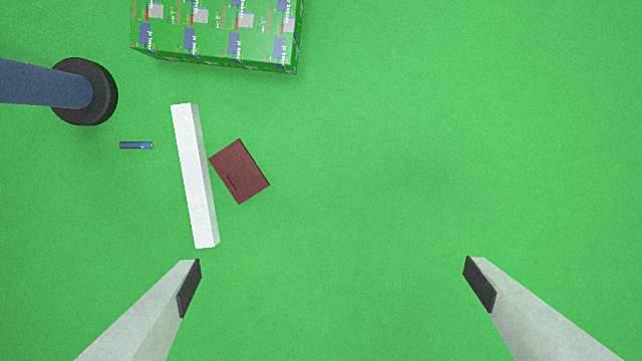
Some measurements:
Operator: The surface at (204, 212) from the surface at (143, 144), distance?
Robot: 12.6 centimetres
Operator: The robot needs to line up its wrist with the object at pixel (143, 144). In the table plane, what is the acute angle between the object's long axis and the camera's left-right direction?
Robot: 0°
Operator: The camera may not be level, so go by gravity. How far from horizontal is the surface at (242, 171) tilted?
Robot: 0°
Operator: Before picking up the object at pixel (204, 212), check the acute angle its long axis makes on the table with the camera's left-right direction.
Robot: 83°
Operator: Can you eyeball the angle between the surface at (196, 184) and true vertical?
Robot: 90°
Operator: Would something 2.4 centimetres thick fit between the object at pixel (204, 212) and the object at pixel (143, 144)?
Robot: yes
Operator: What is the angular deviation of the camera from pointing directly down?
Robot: 8°
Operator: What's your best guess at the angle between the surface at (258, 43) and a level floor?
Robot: 0°
